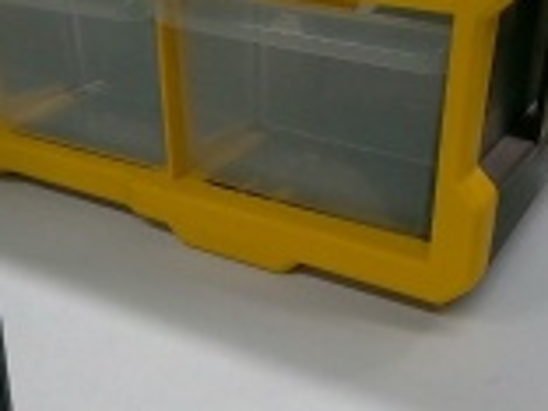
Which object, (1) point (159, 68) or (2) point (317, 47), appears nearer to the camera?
(2) point (317, 47)

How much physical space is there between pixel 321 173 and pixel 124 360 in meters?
0.103

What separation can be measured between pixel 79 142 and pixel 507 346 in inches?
8.45

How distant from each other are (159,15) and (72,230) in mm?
107

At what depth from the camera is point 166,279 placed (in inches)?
11.96

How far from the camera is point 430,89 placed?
257 mm

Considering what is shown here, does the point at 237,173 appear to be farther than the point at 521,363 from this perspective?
Yes

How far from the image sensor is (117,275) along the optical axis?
0.308 metres

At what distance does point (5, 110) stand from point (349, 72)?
19.3 cm

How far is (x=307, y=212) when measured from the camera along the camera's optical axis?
0.301 metres

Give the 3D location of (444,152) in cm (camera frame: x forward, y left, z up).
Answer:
(25.2, -5.6, 1.7)

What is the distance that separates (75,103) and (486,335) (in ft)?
0.687

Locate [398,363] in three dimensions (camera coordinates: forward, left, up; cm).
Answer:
(25.4, -4.2, -5.4)

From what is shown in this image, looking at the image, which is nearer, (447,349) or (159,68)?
(447,349)

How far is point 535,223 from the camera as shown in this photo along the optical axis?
0.340 metres

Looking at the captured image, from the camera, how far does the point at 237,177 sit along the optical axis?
31.9 centimetres

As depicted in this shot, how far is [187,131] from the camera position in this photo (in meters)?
0.322

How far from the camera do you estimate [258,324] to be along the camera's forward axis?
0.902 ft

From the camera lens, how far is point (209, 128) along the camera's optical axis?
1.040 ft

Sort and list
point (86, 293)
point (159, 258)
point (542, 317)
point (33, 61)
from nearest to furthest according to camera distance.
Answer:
1. point (542, 317)
2. point (86, 293)
3. point (159, 258)
4. point (33, 61)

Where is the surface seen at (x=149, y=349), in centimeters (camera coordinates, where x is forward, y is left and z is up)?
(26.4, 4.3, -5.0)

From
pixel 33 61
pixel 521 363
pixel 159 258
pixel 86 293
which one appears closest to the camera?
pixel 521 363

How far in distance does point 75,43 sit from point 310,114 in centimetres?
11.7
